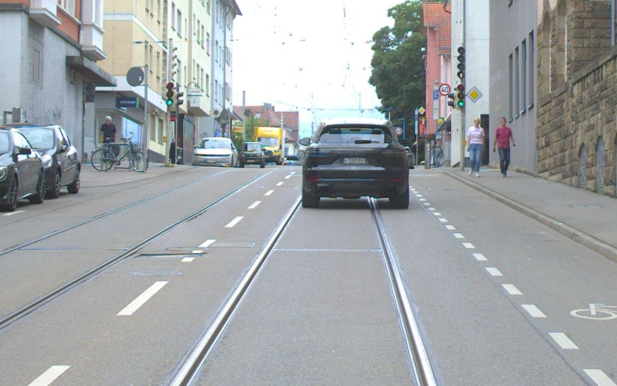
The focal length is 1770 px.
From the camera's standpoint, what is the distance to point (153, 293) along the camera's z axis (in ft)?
52.2

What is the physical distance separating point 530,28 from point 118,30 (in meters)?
16.3

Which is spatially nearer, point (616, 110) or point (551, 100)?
point (616, 110)

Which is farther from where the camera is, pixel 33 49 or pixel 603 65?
pixel 33 49

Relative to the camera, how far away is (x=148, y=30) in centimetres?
7893

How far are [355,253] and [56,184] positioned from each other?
41.4ft

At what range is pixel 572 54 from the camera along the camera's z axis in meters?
45.5

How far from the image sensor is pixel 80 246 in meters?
21.6

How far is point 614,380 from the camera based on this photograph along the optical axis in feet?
36.0

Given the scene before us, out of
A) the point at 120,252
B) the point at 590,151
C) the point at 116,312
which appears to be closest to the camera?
the point at 116,312

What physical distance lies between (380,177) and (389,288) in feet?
48.5

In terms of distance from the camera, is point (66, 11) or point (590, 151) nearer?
point (590, 151)

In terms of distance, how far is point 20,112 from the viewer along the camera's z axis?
51.4 meters

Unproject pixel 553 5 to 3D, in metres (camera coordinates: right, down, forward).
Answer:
(6.97, -5.30, 49.94)

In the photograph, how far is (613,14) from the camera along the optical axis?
42.3 meters

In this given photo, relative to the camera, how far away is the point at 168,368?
36.7 ft

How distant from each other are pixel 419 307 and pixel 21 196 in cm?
1523

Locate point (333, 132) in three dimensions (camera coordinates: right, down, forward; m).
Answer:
(0.46, -1.07, 31.57)

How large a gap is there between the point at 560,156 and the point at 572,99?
3.22 m

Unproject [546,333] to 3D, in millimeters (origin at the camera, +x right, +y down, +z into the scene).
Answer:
(1802, 1056, 13333)

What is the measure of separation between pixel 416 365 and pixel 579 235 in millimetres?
14316

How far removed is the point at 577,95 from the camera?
146 ft

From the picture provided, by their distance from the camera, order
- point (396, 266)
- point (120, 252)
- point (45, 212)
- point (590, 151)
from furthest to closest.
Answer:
point (590, 151) > point (45, 212) > point (120, 252) > point (396, 266)
